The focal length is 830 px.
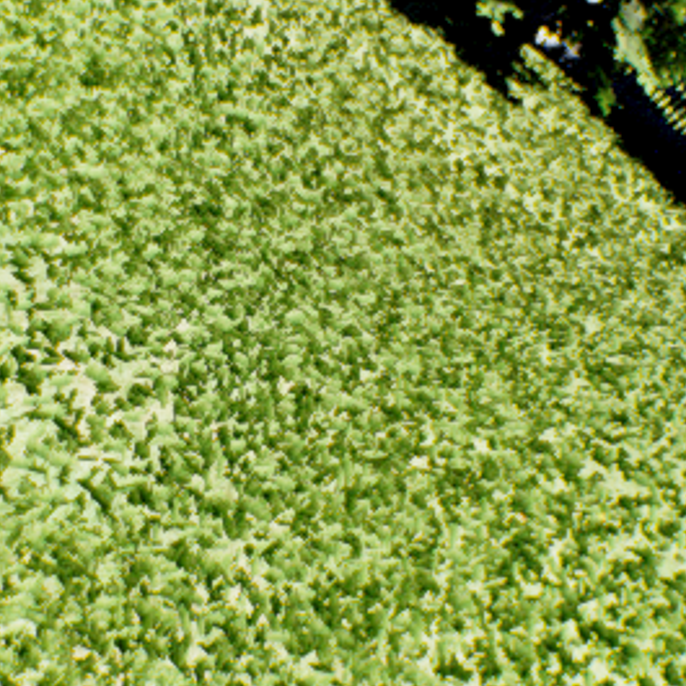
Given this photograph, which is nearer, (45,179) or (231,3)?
(45,179)

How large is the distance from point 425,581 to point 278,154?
3.28m

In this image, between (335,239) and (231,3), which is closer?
(335,239)

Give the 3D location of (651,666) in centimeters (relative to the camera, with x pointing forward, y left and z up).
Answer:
(497, -167, -181)

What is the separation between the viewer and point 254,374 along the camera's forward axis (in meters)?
4.33

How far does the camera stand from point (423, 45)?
10.2 m

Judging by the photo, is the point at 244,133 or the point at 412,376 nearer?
the point at 412,376

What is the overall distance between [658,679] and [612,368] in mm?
2904

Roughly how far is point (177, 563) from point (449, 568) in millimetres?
1512

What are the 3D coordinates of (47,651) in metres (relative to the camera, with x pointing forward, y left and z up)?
(2.68, 1.00, -1.04)

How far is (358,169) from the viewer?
6.71m

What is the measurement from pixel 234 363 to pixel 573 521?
2.44 metres

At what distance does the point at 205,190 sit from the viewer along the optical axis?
4.98 metres

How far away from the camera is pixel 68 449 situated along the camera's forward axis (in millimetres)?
3225

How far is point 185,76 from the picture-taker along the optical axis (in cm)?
578

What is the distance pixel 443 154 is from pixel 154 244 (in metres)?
4.40

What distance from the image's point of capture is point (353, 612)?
3.65 metres

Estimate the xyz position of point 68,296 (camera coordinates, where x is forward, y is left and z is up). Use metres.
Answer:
(3.73, 1.30, 0.22)

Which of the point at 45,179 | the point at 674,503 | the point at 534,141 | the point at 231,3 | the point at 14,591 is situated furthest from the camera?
the point at 534,141

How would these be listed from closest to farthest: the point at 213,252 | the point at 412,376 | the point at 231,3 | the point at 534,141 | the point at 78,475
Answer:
1. the point at 78,475
2. the point at 213,252
3. the point at 412,376
4. the point at 231,3
5. the point at 534,141

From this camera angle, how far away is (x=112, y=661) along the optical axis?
2804 millimetres

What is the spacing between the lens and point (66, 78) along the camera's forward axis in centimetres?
476

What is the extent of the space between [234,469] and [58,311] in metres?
1.07
